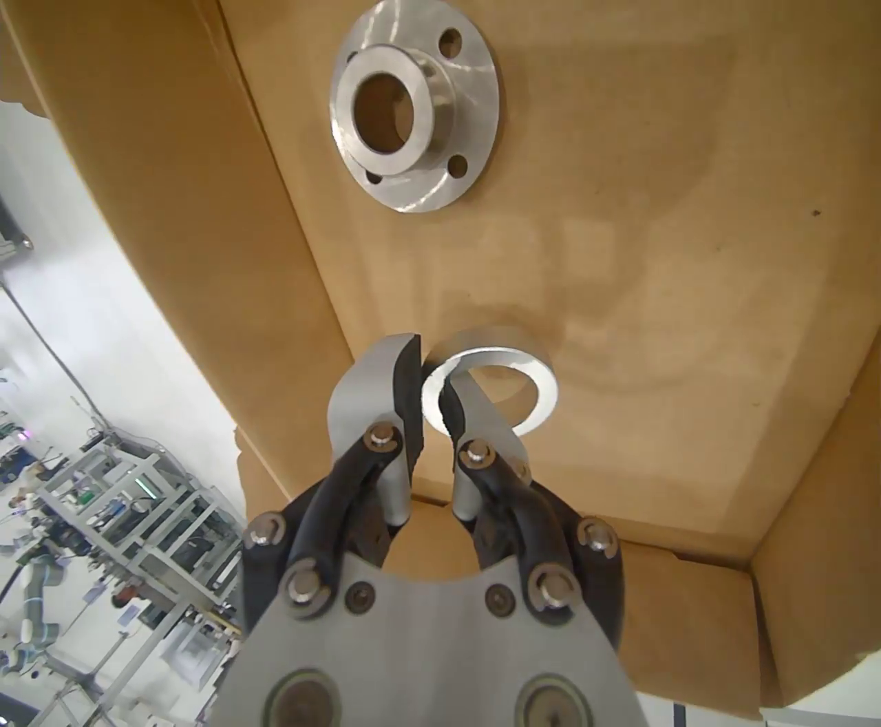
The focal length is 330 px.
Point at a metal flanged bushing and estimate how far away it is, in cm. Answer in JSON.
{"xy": [414, 87], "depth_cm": 8.0}
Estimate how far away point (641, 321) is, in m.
0.111
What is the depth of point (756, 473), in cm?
12.4
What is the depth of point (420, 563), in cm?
20.1
